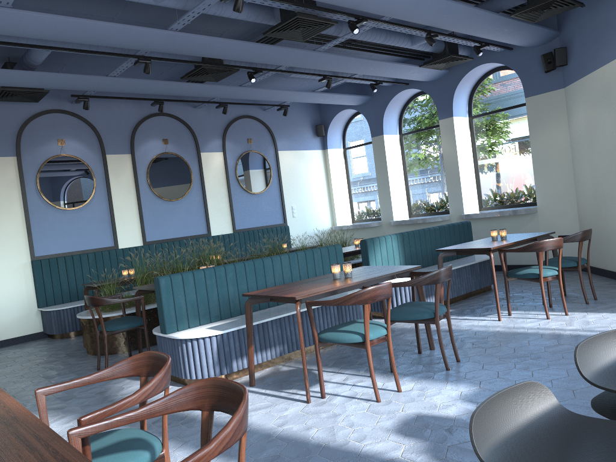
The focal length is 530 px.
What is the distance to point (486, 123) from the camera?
9.26 metres

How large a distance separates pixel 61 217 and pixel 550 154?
7445 mm

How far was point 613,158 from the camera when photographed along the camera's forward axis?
6562mm

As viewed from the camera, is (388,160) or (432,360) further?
(388,160)

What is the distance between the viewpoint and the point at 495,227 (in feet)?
28.9

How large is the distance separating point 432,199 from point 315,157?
2741 millimetres

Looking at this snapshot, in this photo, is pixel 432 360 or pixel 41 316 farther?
pixel 41 316

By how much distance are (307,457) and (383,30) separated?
239 inches

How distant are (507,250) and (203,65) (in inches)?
180

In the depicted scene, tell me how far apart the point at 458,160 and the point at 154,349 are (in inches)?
233

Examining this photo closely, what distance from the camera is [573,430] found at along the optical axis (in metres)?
1.25

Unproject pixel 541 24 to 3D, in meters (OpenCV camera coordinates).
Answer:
(3.45, -3.05, 7.87)

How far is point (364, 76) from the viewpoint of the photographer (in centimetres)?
944

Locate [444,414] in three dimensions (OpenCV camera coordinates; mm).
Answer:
(837, 1129, 3277)

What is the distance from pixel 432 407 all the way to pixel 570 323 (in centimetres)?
234

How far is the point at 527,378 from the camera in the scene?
373 centimetres

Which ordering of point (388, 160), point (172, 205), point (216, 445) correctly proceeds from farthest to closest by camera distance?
point (388, 160)
point (172, 205)
point (216, 445)

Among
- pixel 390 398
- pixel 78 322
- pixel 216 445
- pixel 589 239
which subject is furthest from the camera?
pixel 78 322

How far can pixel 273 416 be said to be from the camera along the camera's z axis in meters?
3.60

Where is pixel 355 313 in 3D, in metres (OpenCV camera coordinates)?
(0.49, 0.85, 5.48)

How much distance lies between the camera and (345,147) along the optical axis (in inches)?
467

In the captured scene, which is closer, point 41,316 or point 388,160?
point 41,316

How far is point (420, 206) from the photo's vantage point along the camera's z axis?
1052 centimetres
